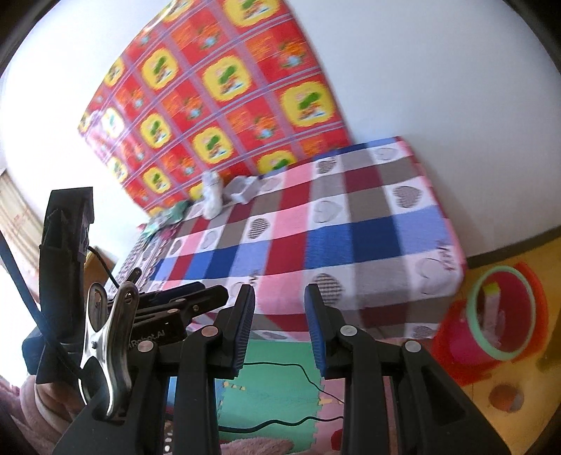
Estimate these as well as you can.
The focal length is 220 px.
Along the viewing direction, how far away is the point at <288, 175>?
517 mm
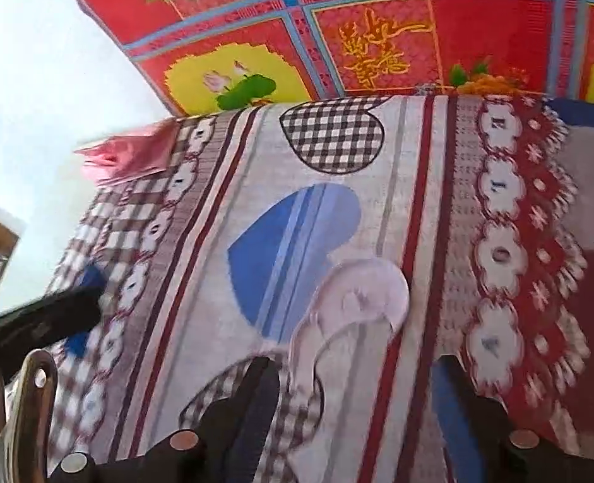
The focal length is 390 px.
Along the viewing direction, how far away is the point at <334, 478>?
125 mm
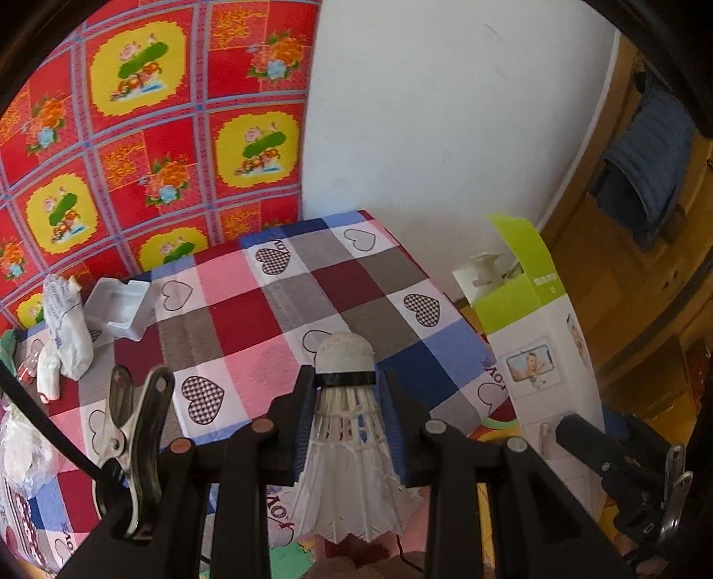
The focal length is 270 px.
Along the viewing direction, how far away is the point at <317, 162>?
359 mm
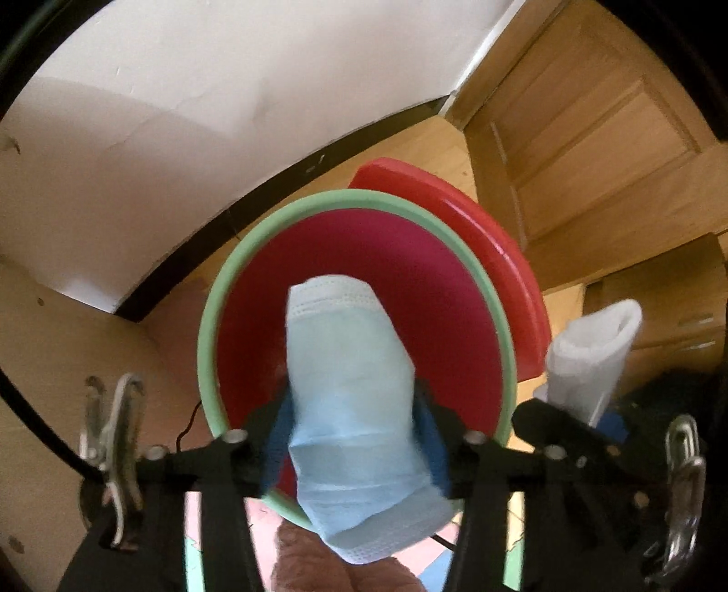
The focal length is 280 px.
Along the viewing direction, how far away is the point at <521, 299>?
224 mm
